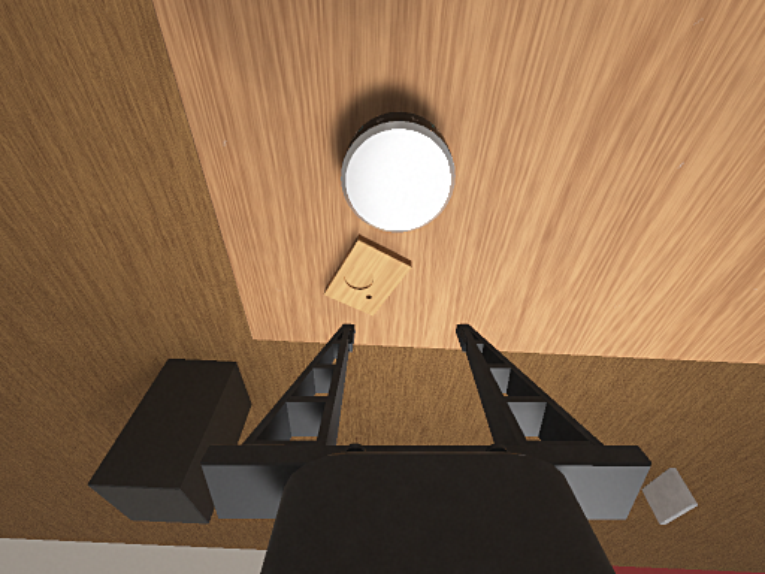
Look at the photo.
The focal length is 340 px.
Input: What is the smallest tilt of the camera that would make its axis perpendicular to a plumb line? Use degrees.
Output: 51°
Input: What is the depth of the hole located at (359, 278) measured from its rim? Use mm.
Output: 3 mm
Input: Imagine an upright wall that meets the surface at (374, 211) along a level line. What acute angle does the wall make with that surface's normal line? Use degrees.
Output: 0°
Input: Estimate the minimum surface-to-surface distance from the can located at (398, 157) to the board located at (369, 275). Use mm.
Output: 29 mm
